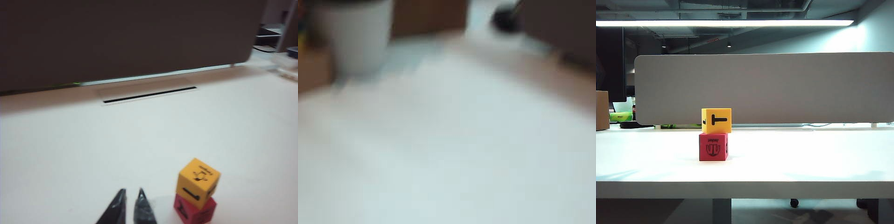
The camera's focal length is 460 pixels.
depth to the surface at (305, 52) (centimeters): 75.1
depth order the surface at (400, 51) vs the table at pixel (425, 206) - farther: surface at (400, 51)
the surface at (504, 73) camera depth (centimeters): 83.6
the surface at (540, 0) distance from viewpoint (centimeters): 85.6
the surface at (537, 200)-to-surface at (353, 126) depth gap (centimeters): 12.9
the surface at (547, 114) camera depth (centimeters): 72.6
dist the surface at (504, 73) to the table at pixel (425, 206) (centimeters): 36.5
